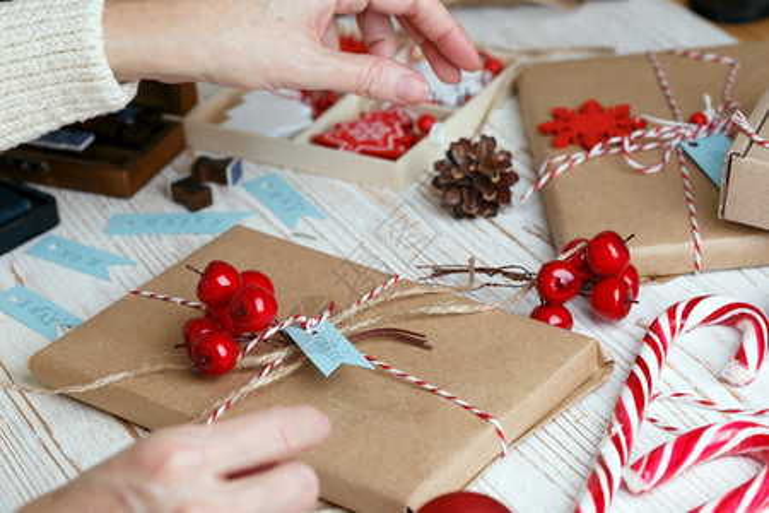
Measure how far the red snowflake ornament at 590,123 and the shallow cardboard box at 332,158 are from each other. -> Straight line: 15.5 cm.
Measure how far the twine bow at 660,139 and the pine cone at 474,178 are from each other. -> Straight line: 11.4 cm.
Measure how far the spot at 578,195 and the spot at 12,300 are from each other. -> Straight line: 31.4 cm.
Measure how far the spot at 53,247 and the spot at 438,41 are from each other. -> Straight line: 24.9 cm.
